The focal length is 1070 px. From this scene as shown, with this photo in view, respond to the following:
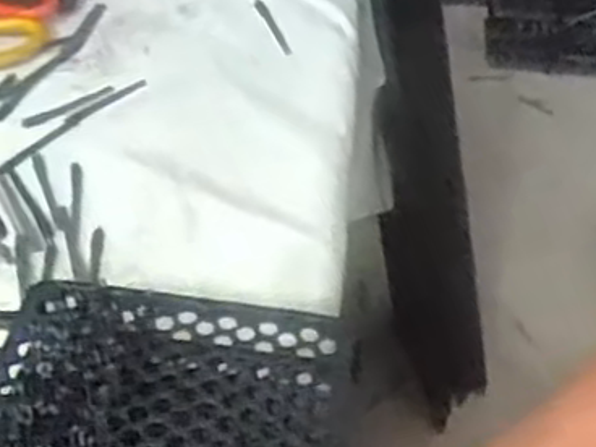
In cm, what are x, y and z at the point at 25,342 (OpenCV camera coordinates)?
(-11.5, 5.0, 44.6)

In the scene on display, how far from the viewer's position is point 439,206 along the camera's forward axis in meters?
1.164

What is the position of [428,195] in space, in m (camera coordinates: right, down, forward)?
(0.139, -0.030, 1.152)

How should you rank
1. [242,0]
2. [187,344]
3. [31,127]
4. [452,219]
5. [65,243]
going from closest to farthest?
[187,344]
[65,243]
[31,127]
[242,0]
[452,219]

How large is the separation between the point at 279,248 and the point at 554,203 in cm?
110.0

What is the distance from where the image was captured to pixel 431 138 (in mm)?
1144

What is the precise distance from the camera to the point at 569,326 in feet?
4.560

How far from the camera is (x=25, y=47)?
746 mm

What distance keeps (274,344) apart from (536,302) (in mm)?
990

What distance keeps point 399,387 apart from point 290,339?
0.777 meters

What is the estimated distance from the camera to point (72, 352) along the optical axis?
433 mm

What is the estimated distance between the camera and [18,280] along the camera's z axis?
0.576 meters

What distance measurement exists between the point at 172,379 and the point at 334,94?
337mm

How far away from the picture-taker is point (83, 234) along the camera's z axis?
602mm

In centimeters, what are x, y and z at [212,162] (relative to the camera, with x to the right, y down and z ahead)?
(-5.3, -3.7, 66.0)

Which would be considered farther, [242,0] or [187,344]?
[242,0]

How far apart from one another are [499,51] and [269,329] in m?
1.385

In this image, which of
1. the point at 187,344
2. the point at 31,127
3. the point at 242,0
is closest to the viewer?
the point at 187,344

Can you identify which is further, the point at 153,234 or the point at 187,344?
the point at 153,234

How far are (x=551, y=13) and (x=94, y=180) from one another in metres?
1.260

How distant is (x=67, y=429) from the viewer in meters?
0.405

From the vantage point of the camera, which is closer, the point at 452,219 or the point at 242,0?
the point at 242,0

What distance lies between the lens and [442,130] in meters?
1.171
